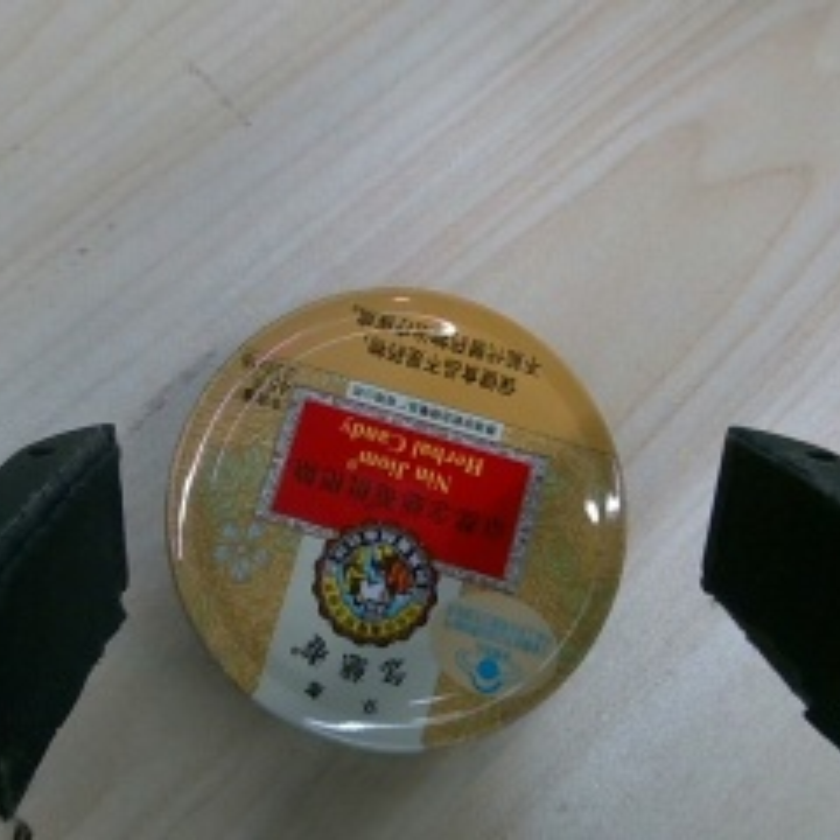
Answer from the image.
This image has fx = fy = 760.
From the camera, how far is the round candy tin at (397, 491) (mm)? ~114 millimeters.
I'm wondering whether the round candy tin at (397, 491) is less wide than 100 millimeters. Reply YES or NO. YES.
